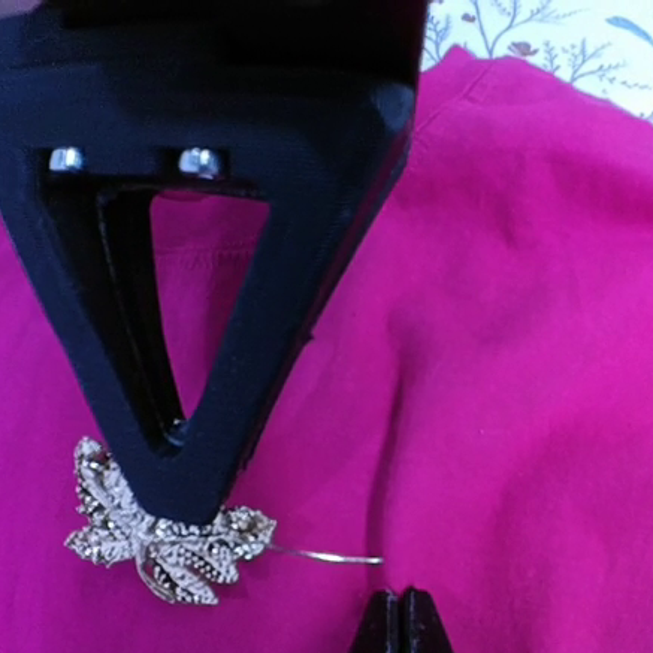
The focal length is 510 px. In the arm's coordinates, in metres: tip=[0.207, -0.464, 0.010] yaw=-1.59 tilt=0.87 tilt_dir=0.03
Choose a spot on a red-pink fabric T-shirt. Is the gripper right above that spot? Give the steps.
Red-pink fabric T-shirt: at (585, 389)
Going straight down, the gripper lands at: (401, 609)
Error right in the picture ≈ 0.042 m
Error up in the picture ≈ 0.046 m
Picture right, in the arm's axes = (cos(yaw), sin(yaw)) = (cos(-1.59), sin(-1.59)) = (-0.019, -1.000)
Picture up, in the arm's axes = (-sin(yaw), cos(yaw)) = (1.000, -0.019)
Move = error right * picture right + error up * picture up = 0.042 * (-0.019, -1.000) + 0.046 * (1.000, -0.019) = (0.045, -0.043) m
New position = tip + move = (0.207, -0.464) + (0.045, -0.043) = (0.252, -0.507) m
Length of the move = sqrt(0.045^2 + (-0.043)^2) = 0.062 m
Lined up (within 0.02 m)? 0.062 >= 0.02, so no
